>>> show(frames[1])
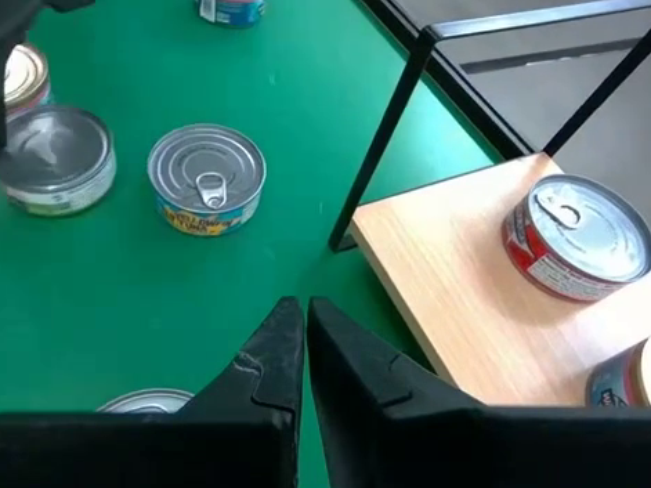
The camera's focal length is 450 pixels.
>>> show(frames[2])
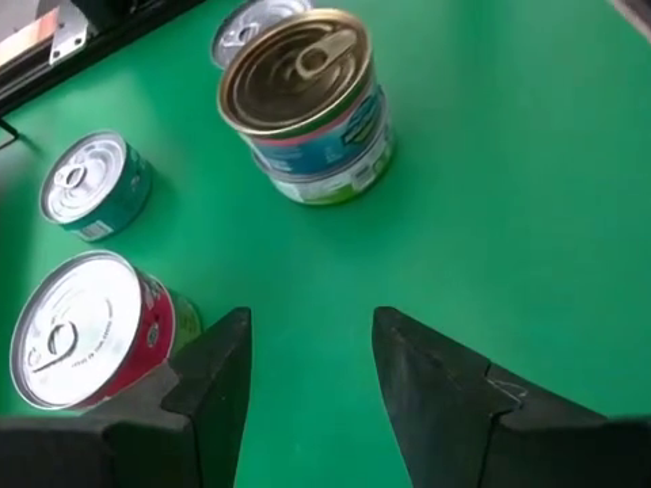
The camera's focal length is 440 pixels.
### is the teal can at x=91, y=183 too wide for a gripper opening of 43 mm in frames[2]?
Yes

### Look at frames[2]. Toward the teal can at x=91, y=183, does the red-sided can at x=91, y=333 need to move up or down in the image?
Up

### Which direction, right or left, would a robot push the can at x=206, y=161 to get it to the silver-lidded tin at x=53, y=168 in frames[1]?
Left

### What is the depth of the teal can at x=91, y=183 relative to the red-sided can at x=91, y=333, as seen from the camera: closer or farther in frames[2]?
Farther

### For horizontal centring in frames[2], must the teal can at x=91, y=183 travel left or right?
Right

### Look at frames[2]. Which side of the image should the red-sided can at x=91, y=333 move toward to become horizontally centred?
Right

